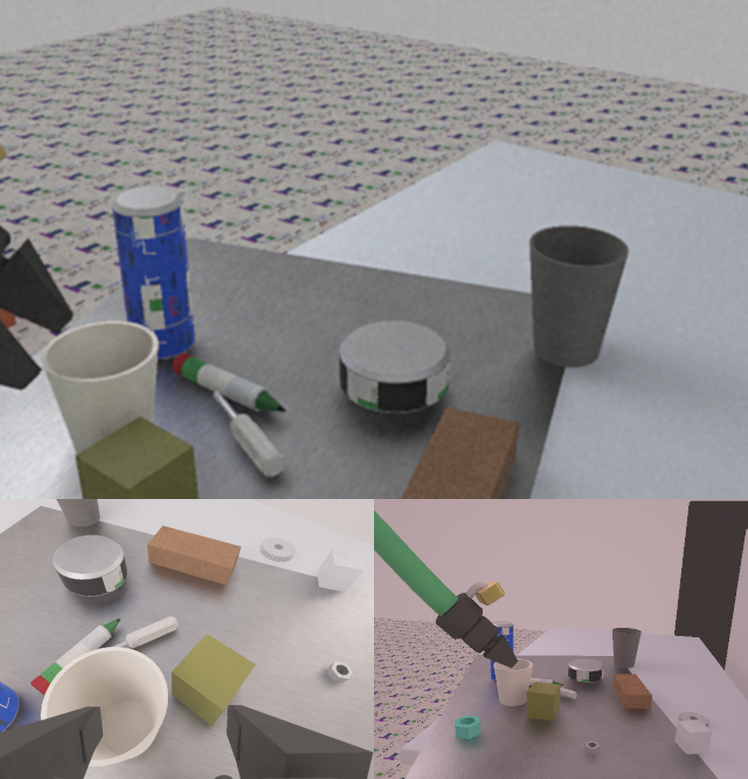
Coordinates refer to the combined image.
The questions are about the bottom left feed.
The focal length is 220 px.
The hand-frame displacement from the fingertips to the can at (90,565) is 0.098 m left, 0.098 m up and 0.182 m forward.
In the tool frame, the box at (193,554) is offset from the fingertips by 0.025 m right, 0.116 m up and 0.215 m forward.
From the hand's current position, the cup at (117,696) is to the left.
